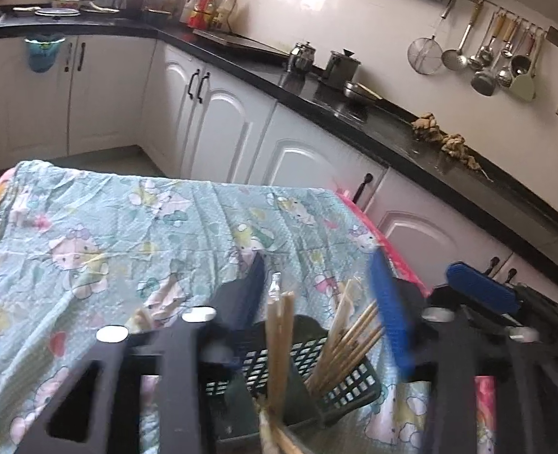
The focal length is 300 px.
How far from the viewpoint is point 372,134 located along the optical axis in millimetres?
711

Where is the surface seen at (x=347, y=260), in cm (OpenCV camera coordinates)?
(12.7, 6.5, 55.2)

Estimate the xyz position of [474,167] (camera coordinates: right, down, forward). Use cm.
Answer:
(69.0, -19.4, 88.2)

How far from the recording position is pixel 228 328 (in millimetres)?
89

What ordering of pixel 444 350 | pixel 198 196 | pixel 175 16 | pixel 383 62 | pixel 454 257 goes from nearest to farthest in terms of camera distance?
pixel 444 350 → pixel 198 196 → pixel 454 257 → pixel 383 62 → pixel 175 16

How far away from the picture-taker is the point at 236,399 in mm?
242

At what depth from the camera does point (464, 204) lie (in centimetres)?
58.6

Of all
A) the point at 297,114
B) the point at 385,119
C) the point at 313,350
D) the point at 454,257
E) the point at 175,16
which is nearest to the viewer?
the point at 313,350

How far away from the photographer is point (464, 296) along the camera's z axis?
140mm

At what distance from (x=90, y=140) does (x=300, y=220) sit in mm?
1244

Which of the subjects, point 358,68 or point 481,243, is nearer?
point 481,243

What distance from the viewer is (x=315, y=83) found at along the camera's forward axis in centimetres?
105.8

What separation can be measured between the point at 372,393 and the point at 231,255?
297 millimetres

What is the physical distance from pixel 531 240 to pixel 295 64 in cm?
105.1

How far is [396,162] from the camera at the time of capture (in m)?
0.66

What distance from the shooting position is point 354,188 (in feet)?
2.53

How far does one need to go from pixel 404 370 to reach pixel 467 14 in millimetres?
1325

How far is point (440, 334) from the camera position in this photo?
0.07 meters

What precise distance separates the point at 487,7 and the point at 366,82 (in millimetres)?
655

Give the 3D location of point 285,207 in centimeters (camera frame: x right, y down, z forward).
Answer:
(1.4, -4.2, 62.8)

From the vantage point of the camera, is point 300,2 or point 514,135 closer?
point 514,135

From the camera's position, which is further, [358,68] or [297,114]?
[358,68]

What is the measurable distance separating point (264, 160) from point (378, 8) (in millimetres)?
878
